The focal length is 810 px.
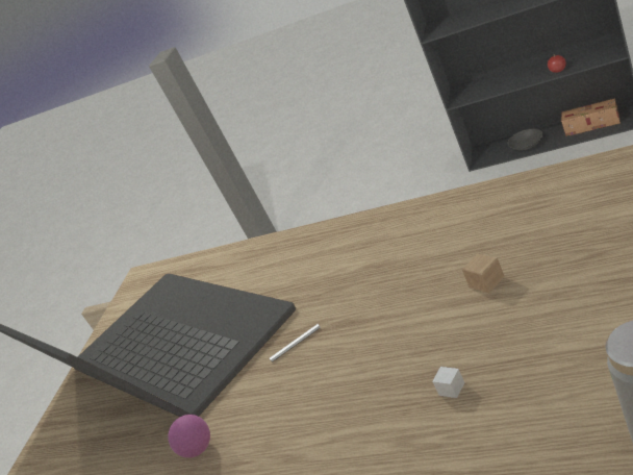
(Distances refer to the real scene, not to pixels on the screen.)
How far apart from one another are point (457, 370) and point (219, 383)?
343 mm

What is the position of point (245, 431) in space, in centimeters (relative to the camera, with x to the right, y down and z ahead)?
(-8.8, 24.1, 100.8)

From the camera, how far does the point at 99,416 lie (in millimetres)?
1165

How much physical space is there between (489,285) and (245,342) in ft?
1.147

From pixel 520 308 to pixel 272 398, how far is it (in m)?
0.329

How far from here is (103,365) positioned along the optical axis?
4.093ft

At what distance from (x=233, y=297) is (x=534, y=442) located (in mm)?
565

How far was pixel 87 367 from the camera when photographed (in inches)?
37.31

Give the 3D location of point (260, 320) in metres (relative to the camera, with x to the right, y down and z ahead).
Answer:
(-0.080, 0.119, 1.167)

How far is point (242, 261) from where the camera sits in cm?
134.9

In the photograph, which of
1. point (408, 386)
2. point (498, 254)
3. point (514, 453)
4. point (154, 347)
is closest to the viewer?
point (514, 453)

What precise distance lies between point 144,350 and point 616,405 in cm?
70.1

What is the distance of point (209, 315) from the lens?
4.053 ft

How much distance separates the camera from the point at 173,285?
4.447 ft

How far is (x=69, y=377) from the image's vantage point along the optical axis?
1.284m

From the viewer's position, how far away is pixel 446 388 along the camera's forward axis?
0.904m

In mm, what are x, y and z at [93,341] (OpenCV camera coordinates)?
(-369, 171, 1344)

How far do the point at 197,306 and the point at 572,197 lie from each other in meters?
0.582

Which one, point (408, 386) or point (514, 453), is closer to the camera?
point (514, 453)

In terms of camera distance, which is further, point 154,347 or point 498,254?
point 154,347

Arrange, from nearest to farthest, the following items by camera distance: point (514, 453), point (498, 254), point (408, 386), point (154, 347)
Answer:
point (514, 453) → point (408, 386) → point (498, 254) → point (154, 347)

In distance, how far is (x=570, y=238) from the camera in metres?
1.046
